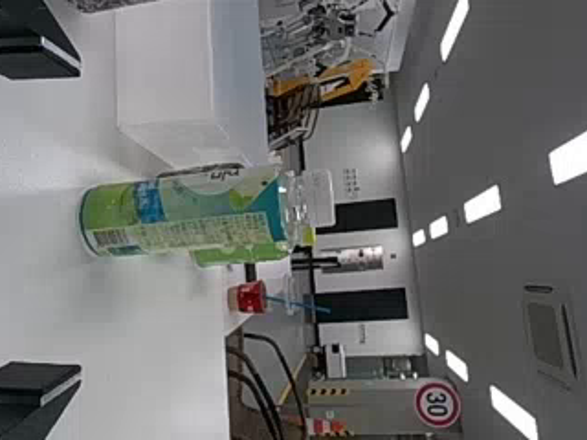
Q: distance from camera to the point at (10, 112), in inches?
A: Around 9.2in.
Q: How far is the point at (10, 112) away from the point at (336, 131), in inches?
A: It's about 296.3in.
Q: From this vantage point, how far off is the point at (386, 132), in inches?
A: Roughly 301.4in.
Q: Is the point at (193, 28) more than 30in from where the picture was taken? (yes/no)
A: no
Q: Could you estimate how far the point at (325, 147) is from the camera, in inches?
A: The point at (325, 147) sits about 293.7in away.
